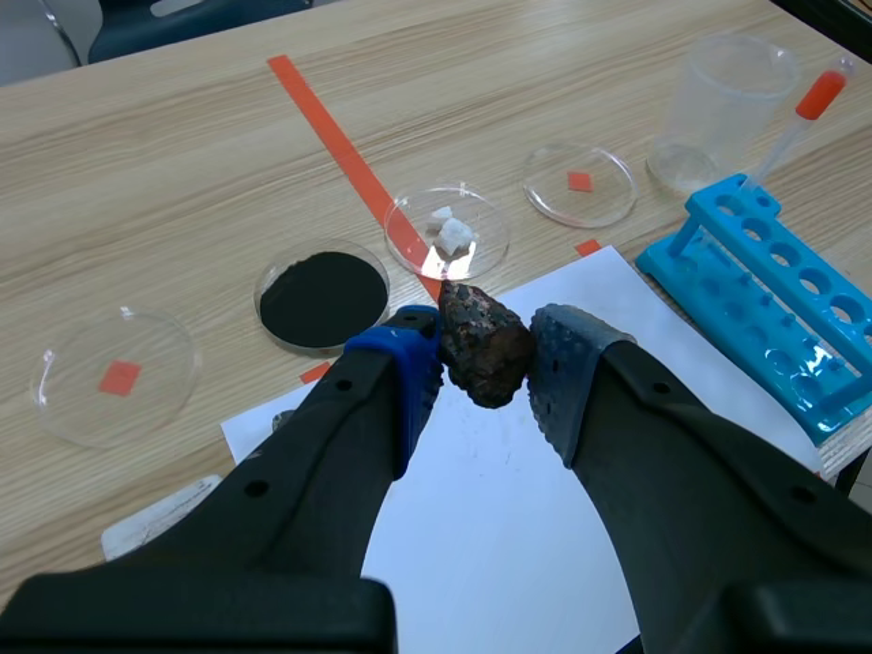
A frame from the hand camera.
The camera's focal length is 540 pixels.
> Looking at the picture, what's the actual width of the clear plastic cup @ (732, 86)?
0.06 m
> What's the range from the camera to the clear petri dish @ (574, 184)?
0.42 m
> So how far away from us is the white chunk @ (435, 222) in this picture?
0.38 m
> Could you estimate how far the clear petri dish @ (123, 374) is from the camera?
0.32 m
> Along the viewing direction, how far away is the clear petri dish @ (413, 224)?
0.39 m
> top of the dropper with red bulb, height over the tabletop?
0.15 m
